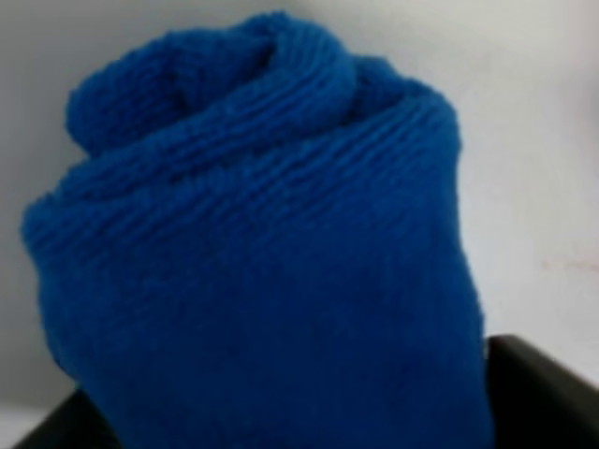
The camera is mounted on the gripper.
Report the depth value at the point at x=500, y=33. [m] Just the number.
0.117
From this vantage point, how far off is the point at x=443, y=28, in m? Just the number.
0.114
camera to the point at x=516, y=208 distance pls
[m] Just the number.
0.129
